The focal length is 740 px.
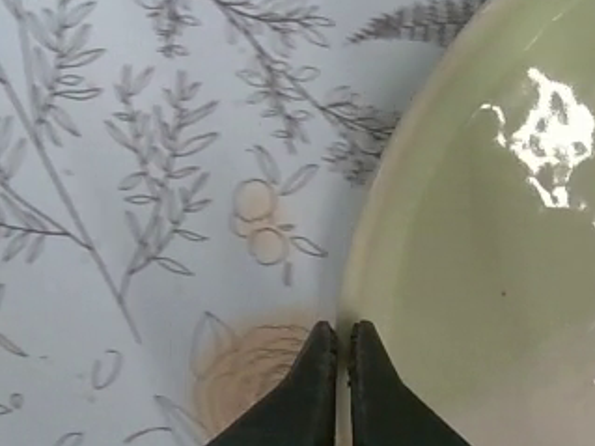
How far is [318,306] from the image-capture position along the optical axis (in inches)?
6.41

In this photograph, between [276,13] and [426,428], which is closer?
[426,428]

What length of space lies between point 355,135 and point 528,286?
0.049 m

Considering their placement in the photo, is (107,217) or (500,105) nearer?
(500,105)

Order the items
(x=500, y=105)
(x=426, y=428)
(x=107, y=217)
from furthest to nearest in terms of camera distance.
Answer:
(x=107, y=217) → (x=500, y=105) → (x=426, y=428)

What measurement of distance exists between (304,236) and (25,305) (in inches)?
2.67

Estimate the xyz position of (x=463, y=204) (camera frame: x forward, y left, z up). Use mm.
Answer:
(149, -34, 4)

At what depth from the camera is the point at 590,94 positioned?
0.467 ft

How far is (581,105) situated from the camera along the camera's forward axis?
0.143m

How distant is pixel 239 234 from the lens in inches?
6.37

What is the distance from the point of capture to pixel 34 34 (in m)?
0.160

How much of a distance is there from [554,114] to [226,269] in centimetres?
7.7

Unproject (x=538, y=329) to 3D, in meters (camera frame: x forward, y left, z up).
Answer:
(0.155, -0.052, -0.023)

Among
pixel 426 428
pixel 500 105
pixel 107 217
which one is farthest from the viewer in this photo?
pixel 107 217

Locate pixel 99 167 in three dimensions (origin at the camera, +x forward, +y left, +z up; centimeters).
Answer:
(16.4, 4.3, 1.2)

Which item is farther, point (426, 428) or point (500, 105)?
point (500, 105)

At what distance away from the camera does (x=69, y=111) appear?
0.162 m

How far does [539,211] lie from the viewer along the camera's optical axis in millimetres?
149

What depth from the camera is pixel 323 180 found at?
0.157 m

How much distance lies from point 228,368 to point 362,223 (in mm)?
48

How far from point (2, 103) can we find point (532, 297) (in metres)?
0.122

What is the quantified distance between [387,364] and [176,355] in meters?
0.069

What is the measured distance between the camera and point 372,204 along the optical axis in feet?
0.495
